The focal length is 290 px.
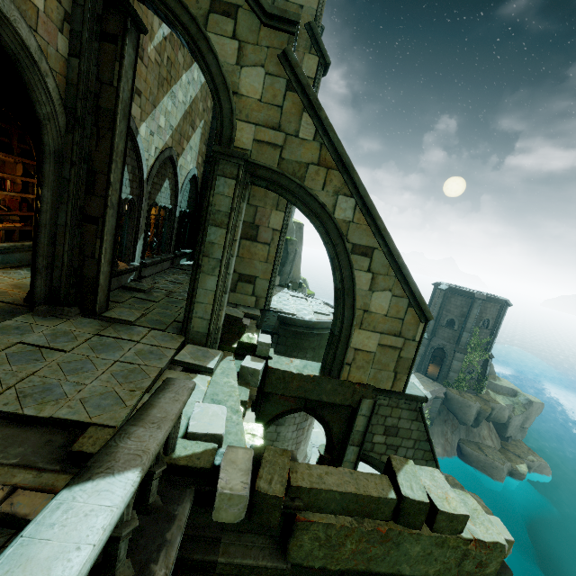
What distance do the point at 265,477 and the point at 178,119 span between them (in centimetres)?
1404

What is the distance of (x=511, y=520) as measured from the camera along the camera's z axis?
2441cm

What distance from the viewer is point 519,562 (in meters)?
20.6

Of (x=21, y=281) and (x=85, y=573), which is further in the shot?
(x=21, y=281)

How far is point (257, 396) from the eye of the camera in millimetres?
7770

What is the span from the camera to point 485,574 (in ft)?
13.3

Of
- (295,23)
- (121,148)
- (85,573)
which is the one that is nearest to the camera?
(85,573)

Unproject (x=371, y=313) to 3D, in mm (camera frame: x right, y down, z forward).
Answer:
(2183, 672, 7551)

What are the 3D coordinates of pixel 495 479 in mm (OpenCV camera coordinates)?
(17771, 16384, 24672)

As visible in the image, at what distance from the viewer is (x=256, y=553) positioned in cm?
378

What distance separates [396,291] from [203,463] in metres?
5.85

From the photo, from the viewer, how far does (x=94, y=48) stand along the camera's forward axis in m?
6.13

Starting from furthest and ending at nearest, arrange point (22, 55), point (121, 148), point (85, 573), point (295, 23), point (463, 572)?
1. point (121, 148)
2. point (295, 23)
3. point (22, 55)
4. point (463, 572)
5. point (85, 573)

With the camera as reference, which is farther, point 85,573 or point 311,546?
point 311,546

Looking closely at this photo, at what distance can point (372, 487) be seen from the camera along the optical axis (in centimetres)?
392

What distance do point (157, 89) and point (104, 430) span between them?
11.2 meters

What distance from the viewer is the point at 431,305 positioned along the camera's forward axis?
1282 inches

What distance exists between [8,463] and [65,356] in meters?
2.41

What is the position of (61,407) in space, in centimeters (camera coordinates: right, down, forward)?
(-322, 170, 410)

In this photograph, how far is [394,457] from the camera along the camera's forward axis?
4504mm

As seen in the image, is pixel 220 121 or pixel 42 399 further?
pixel 220 121

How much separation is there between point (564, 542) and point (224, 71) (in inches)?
1769

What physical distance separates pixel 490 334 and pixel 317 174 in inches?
1204
